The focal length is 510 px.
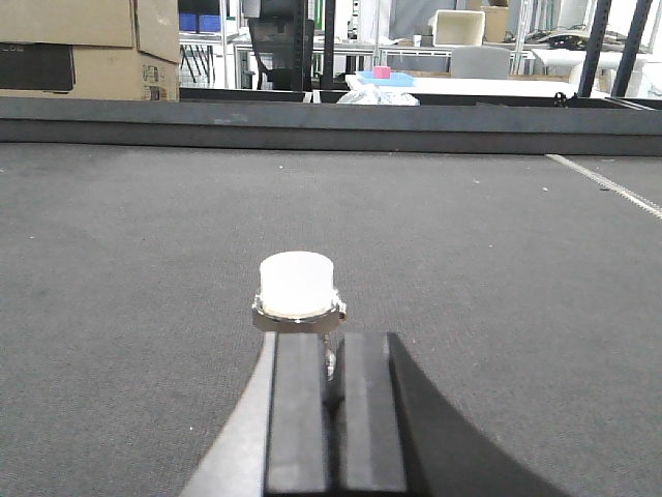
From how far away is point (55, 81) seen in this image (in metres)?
0.912

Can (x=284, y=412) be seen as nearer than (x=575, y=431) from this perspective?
Yes

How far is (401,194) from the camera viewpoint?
0.746 metres

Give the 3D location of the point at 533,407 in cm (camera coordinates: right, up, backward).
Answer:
(13.3, -11.5, -33.8)

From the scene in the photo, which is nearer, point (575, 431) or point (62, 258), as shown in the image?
point (575, 431)

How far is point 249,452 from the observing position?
0.079m

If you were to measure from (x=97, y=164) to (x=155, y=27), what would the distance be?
32.6 cm

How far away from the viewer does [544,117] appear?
3.200 ft

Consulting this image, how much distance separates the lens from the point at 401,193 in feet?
2.462

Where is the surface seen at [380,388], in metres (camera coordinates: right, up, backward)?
(0.009, -0.028, -0.092)

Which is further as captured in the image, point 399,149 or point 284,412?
point 399,149

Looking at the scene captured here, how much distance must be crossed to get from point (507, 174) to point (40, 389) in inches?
28.99

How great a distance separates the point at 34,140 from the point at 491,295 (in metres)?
0.847

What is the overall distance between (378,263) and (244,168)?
0.383 metres

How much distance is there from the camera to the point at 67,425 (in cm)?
31.6

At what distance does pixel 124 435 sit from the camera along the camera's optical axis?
0.310 meters

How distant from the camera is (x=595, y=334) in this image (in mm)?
420
